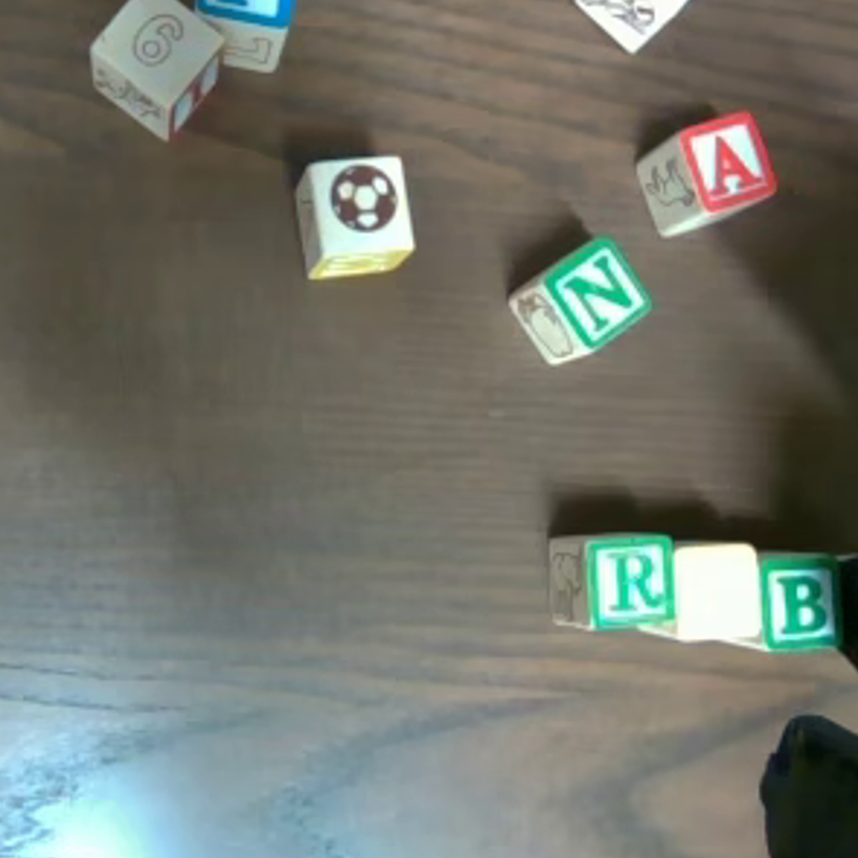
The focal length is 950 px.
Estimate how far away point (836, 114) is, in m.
0.36
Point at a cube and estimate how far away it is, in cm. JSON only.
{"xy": [158, 50], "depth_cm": 28.9}
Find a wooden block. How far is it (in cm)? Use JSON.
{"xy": [577, 306], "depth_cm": 30.5}
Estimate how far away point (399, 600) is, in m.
0.32
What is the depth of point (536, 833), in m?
0.32
